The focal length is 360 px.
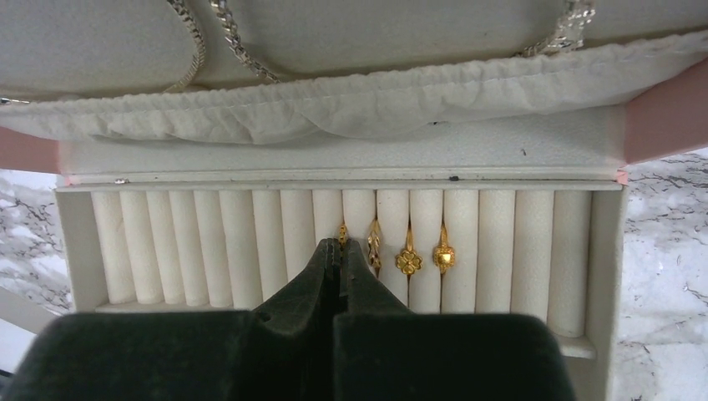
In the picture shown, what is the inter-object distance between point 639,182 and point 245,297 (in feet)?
0.669

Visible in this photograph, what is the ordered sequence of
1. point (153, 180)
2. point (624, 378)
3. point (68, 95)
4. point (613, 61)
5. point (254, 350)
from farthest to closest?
point (624, 378) → point (153, 180) → point (68, 95) → point (613, 61) → point (254, 350)

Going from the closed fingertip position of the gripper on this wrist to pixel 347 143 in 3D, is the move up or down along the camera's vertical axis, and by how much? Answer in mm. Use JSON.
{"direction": "up", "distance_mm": 40}

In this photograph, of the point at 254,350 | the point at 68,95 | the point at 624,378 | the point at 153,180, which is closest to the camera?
the point at 254,350

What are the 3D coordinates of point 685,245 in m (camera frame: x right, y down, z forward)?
(0.169, 0.022, 0.184)

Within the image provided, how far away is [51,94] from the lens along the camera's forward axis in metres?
0.102

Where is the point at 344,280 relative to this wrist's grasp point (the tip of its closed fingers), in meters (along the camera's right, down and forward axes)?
(0.002, 0.002, -0.051)

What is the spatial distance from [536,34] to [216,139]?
0.286ft

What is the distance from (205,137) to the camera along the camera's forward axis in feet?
0.348

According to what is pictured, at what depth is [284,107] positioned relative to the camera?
91 millimetres

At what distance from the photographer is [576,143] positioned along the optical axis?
0.113m

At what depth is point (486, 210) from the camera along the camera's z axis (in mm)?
137

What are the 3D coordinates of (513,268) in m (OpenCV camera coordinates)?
(0.061, 0.025, 0.140)

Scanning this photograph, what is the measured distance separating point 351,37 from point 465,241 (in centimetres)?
9.5

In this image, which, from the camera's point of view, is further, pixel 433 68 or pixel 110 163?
pixel 110 163

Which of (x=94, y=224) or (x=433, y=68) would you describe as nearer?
(x=433, y=68)

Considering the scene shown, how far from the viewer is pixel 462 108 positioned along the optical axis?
0.087 meters

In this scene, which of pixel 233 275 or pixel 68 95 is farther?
pixel 233 275

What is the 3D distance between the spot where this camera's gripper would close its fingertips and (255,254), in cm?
4.2

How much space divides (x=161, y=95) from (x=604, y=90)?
10.5 cm

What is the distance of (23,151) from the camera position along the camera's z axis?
5.69 inches

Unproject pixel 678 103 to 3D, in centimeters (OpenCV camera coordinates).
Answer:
(7.8, -2.4, 8.7)

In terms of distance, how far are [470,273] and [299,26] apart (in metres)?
0.112

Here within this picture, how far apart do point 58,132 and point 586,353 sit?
0.192 meters

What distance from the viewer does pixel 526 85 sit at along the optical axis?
0.078 metres

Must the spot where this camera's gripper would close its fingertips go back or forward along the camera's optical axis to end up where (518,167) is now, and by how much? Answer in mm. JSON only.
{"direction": "back", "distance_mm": 30}

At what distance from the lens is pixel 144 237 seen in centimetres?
17.0
